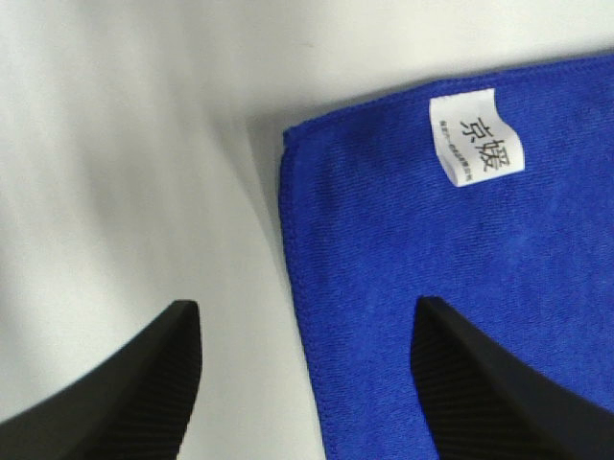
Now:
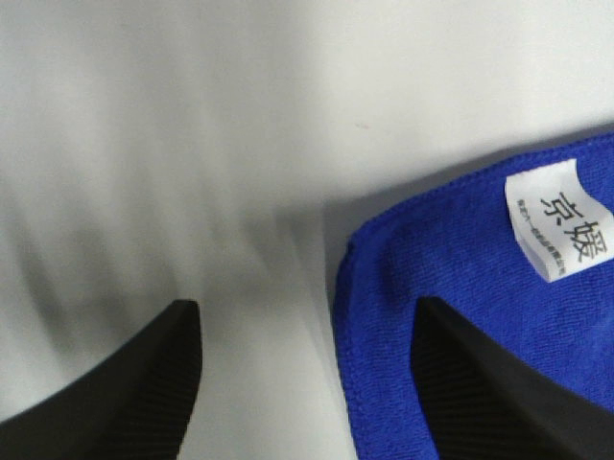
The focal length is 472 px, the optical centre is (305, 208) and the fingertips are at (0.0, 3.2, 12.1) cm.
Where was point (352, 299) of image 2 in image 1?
[295, 194]
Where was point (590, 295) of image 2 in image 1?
[505, 213]
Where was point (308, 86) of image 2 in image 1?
[261, 4]
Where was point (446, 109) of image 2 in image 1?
[381, 36]
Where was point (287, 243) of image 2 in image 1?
[241, 139]
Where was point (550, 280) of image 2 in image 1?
[458, 184]
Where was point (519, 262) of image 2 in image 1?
[443, 178]
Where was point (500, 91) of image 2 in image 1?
[428, 24]
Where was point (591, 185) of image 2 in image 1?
[507, 114]
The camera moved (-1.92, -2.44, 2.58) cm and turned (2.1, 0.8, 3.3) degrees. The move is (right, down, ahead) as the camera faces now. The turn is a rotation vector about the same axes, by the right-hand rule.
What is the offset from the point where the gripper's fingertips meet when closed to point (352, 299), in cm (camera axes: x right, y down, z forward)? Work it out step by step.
Same point in image 1: (295, 194)
Lens distortion: small
With the camera's turn undone = (295, 194) rotated by (-2.1, -0.8, -3.3) degrees = (288, 212)
Shift in y = 212 - 299 = -87 px
Pixels from centre = 212 - 208 = 4 px
Depth = (focal length * move down - pixels from centre * move ahead) / shift = (472 * (-2.44) - 4 * 2.58) / (-87) = (-1151.68 - 10.32) / (-87) = -1162 / (-87) = 13.4 cm
Right of the camera = (x - centre x) * depth / focal length = (352 - 305) * 13.4 / 472 = 1.3 cm
Down from the camera = (y - centre y) * depth / focal length = (299 - 208) * 13.4 / 472 = 2.6 cm
From the fingertips = (right, down, depth) - fingertips = (1.3, 2.6, 13.4) - (0.0, 3.2, 12.1) = (1.3, -0.6, 1.3) cm
If I closed now, would that point be between the fingertips? maybe
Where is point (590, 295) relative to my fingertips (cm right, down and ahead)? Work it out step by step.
Same point in image 1: (505, 213)
Lens distortion: small
With the camera's turn undone = (505, 213) rotated by (-2.1, -0.8, -3.3) degrees = (498, 219)
Shift in x = 498 - 590 = -92 px
Pixels from centre = 498 - 305 = 193 px
Depth = (focal length * move right - pixels from centre * move ahead) / shift = (472 * (-1.92) - 193 * 2.58) / (-92) = (-906.24 - 497.94) / (-92) = -1404.18 / (-92) = 15.3 cm
Right of the camera = (x - centre x) * depth / focal length = (590 - 305) * 15.3 / 472 = 9.2 cm
Down from the camera = (y - centre y) * depth / focal length = (295 - 208) * 15.3 / 472 = 2.8 cm
From the fingertips = (right, down, depth) - fingertips = (9.2, 2.8, 15.3) - (0.0, 3.2, 12.1) = (9.2, -0.4, 3.2) cm
If I closed now, would that point be between the fingertips? no
